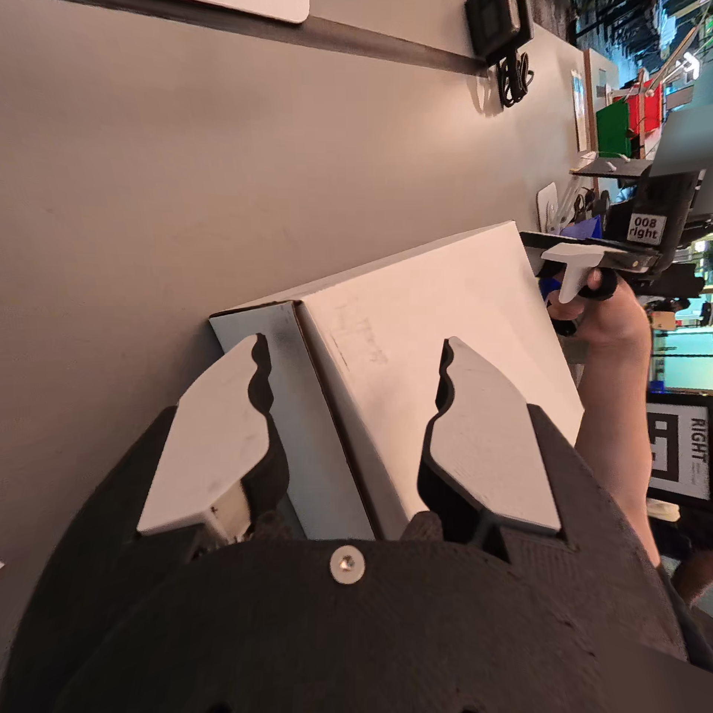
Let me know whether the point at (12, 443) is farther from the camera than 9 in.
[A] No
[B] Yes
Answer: A
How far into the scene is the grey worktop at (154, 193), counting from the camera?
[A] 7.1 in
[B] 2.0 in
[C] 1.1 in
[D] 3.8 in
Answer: A
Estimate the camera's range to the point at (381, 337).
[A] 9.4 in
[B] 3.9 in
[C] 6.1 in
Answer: C
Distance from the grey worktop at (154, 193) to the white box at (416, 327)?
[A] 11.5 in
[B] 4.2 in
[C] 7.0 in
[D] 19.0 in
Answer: C
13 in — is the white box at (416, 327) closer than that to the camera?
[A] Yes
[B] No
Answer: A
